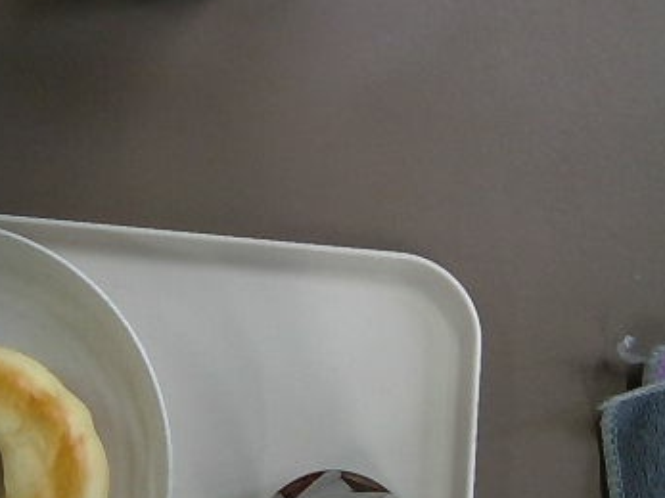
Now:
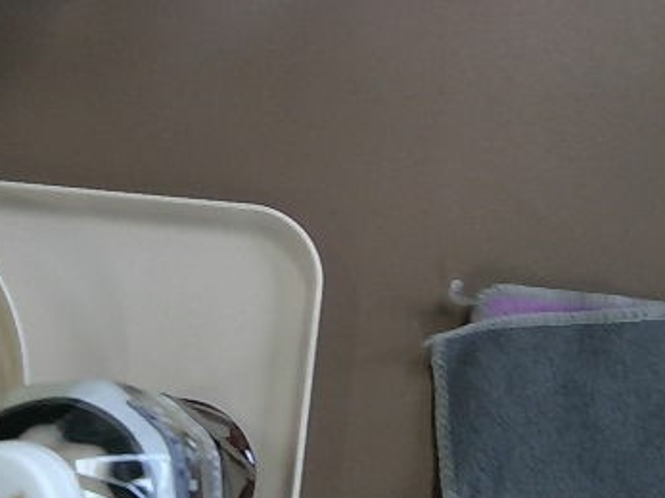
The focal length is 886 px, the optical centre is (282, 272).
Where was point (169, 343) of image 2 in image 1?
[313, 405]
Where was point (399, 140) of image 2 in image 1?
[552, 183]
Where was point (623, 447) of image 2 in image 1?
out of view
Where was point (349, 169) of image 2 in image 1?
[500, 214]
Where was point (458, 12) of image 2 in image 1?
[608, 47]
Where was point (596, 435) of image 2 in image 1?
out of view
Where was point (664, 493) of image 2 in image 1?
out of view
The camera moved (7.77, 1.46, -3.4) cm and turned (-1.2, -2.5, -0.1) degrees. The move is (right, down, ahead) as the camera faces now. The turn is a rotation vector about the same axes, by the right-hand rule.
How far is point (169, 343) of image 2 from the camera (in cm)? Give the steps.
Match in image 1: (313, 405)
Lens distortion: small
Without the rotation = (313, 405) rotated by (1.2, 2.5, 0.1) degrees = (351, 386)
Shift in x = 351 - 169 = 182 px
Pixels from centre = 351 - 282 = 69 px
Depth = (focal length * move right - pixels from centre * move ahead) / shift = (886 * 7.77 - 69 * (-3.4)) / 182 = (6884.22 - (-234.6)) / 182 = 7118.82 / 182 = 39.1 cm
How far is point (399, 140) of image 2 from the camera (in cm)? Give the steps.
Match in image 1: (552, 183)
Lens distortion: small
Without the rotation = (552, 183) rotated by (1.2, 2.5, 0.1) degrees = (596, 163)
Shift in x = 596 - 399 = 197 px
Pixels from centre = 596 - 282 = 314 px
Depth = (focal length * move right - pixels from centre * move ahead) / shift = (886 * 7.77 - 314 * (-3.4)) / 197 = (6884.22 - (-1067.6)) / 197 = 7951.82 / 197 = 40.4 cm
